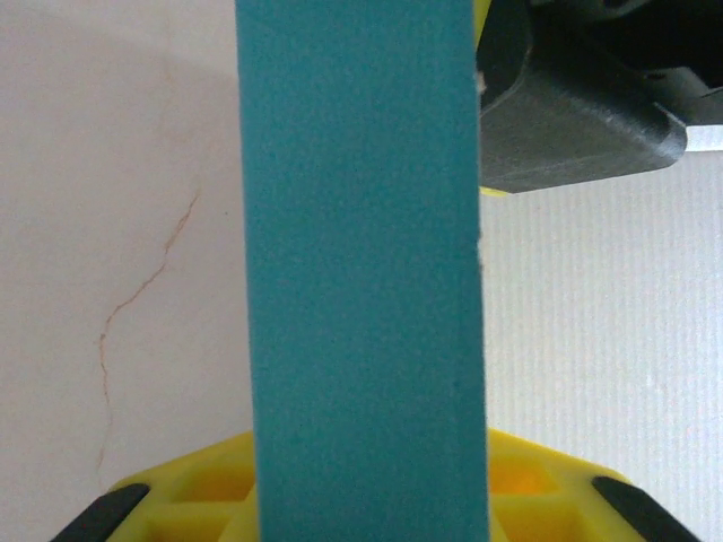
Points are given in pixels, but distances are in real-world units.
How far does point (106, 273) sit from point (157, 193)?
3.8 cm

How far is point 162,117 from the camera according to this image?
6.89 inches

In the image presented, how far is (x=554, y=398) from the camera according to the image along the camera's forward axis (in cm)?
17.9

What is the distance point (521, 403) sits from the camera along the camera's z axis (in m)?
0.179

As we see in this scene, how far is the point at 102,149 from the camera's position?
17.5 centimetres

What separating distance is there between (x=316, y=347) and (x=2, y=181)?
0.195 m

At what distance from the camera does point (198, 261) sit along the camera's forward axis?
177mm

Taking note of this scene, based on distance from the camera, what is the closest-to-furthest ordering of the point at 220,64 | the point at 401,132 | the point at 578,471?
1. the point at 401,132
2. the point at 578,471
3. the point at 220,64

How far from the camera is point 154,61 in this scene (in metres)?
0.174

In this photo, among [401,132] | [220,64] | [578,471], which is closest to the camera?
[401,132]

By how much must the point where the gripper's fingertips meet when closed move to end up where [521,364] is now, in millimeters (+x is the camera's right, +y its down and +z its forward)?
(63, 3, 86)

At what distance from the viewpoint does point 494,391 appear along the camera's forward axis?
0.179 meters

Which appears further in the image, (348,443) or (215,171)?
(215,171)

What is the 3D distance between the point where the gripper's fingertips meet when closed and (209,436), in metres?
0.111

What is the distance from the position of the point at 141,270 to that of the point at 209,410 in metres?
0.062

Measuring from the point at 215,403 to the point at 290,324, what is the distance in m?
0.150

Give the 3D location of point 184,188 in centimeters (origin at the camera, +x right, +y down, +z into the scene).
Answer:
(-7.0, -3.3, 17.6)

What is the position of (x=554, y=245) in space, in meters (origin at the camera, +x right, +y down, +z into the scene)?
(0.077, -0.010, 0.178)

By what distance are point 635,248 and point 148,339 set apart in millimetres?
200

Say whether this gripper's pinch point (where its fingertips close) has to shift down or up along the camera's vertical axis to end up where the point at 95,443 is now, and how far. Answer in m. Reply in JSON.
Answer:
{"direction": "down", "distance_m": 0.035}

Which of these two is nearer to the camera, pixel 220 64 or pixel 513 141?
pixel 513 141

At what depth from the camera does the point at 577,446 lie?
180mm

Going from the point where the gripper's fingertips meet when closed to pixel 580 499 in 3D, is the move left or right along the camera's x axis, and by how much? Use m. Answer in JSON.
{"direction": "right", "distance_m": 0.027}

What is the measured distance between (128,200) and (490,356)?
15.8 centimetres

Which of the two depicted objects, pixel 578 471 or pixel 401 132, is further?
pixel 578 471

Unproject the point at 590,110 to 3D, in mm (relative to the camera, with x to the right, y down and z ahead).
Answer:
(33, -23, 63)

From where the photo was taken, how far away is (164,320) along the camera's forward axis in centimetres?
17.7
